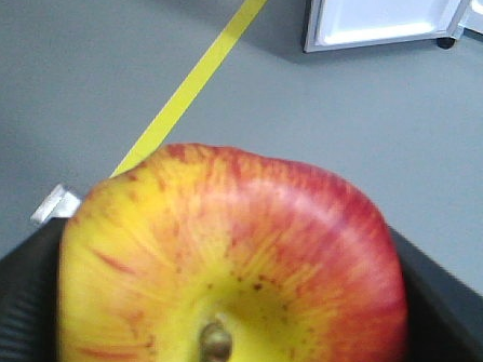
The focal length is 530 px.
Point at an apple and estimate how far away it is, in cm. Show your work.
Location: (231, 275)
Edge pixels: (59, 272), (401, 272)
Size in pixels = 401 - 59 = 342 px
Physical size: about 6.2 cm
Distance from the camera = focal length * physical size / size in pixels = 530 * 6.2 / 342 = 9.6 cm
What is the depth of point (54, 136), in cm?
133.8
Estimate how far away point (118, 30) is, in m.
1.519
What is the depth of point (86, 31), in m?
1.521
